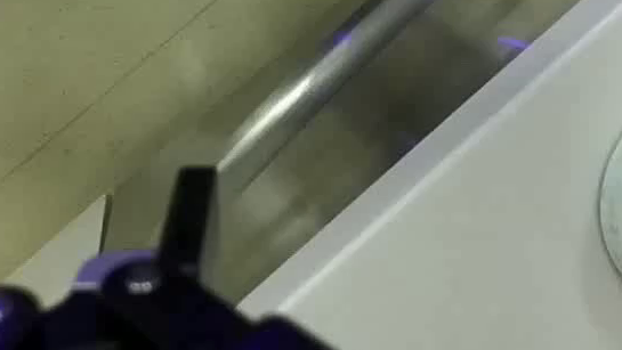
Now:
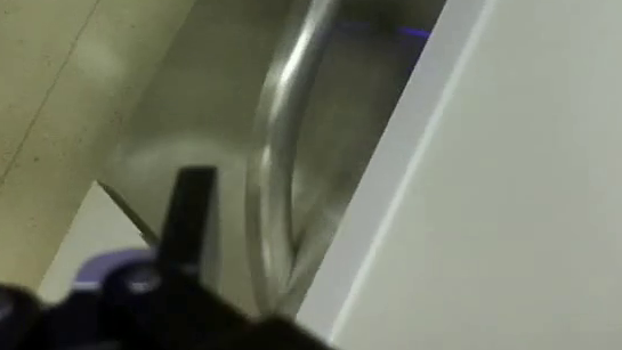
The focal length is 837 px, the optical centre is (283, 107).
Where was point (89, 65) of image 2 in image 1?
[152, 83]
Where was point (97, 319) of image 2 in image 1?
on the gripper
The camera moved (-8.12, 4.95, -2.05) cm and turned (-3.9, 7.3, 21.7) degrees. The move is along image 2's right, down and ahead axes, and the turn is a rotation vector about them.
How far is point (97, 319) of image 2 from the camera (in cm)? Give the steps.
In image 1: it moves with the camera, so can't triangulate
Depth ≈ 11.2 cm
